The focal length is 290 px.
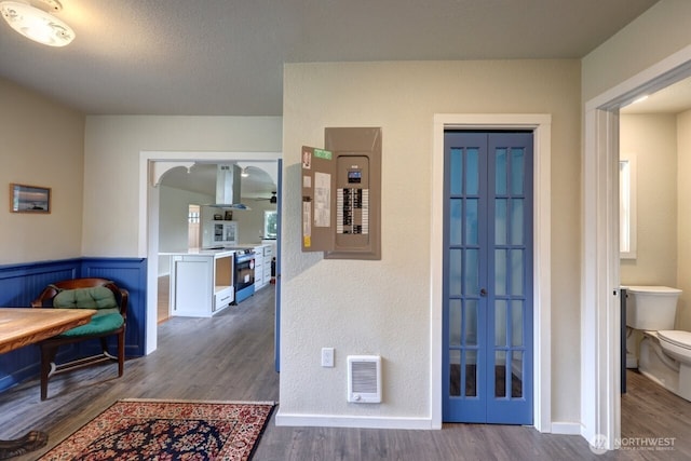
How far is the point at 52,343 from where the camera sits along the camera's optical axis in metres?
2.33

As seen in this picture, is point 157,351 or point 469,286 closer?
point 469,286

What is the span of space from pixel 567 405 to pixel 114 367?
12.5 ft

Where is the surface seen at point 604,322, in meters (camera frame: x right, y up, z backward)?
(1.60, -0.57, -1.82)

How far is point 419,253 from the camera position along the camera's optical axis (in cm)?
199

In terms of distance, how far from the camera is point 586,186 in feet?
6.24

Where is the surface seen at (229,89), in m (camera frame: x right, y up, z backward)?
(-0.97, 1.18, -2.45)

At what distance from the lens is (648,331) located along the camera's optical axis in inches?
102

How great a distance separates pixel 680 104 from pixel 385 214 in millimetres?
2936

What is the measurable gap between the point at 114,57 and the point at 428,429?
330 centimetres

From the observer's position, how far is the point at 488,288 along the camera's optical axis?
6.68ft

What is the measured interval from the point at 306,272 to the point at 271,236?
8026mm

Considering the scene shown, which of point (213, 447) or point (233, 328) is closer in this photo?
point (213, 447)

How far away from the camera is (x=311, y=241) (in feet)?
6.23

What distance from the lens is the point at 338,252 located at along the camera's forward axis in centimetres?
202

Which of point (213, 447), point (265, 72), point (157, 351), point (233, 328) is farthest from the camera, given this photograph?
point (233, 328)

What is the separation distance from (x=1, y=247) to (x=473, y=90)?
12.6ft

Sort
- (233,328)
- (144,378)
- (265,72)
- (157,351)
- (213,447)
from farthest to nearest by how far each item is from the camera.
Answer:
(233,328)
(157,351)
(144,378)
(265,72)
(213,447)

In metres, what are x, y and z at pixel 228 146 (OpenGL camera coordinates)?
(-1.21, 0.87, -3.02)

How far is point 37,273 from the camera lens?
2.63 metres

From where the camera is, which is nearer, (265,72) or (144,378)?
(265,72)

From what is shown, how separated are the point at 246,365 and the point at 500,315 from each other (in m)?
2.35

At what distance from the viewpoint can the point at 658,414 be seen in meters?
2.14
